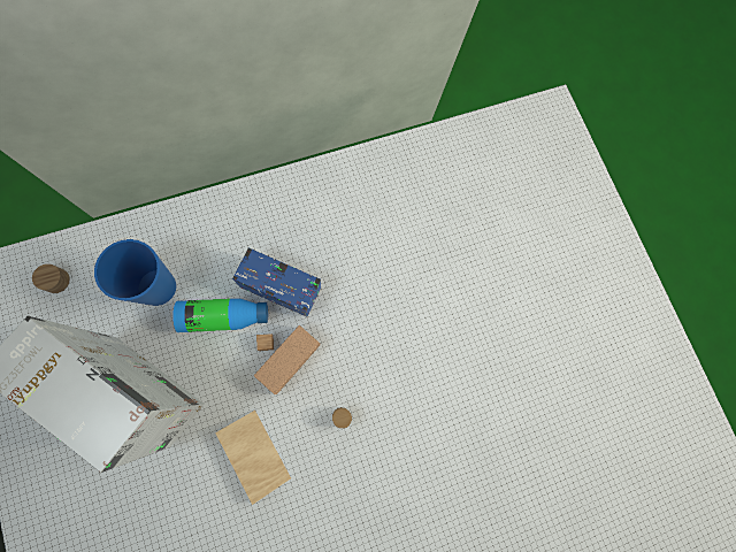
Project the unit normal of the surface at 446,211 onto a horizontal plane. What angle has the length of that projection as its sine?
Approximately 0 deg
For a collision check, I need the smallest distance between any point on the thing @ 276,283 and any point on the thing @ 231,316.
Approximately 6mm
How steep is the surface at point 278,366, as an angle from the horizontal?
Approximately 0 deg
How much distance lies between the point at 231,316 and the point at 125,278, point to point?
Approximately 154mm
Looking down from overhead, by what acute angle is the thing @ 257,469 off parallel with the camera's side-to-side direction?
Approximately 59 deg
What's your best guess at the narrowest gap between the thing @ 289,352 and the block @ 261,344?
Approximately 8mm
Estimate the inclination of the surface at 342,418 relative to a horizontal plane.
Approximately 1 deg
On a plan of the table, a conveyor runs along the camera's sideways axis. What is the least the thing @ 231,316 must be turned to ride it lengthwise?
Approximately 3 deg
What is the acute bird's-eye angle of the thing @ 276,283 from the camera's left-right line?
Approximately 23 deg
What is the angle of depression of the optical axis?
Approximately 76 deg
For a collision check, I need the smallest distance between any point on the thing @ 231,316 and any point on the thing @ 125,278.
Approximately 15mm
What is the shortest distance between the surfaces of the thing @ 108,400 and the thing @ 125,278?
Approximately 48mm
